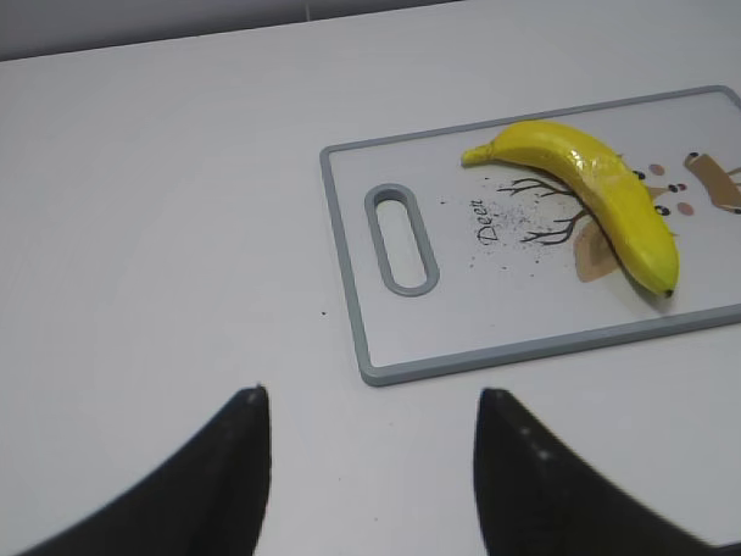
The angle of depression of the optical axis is 53°.
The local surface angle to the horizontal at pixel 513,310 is 0°.
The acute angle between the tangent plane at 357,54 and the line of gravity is 90°.
